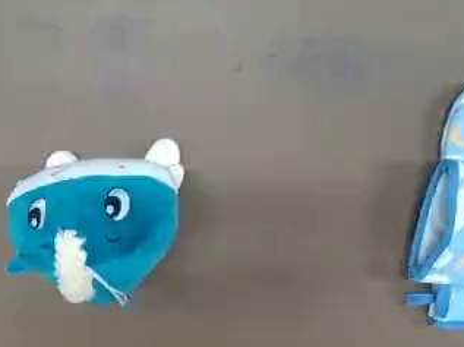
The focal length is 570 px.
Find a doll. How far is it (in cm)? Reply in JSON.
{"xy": [94, 229], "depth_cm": 41.0}
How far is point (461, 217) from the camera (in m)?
0.541
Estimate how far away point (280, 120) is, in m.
0.578
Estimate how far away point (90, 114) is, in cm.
57.7
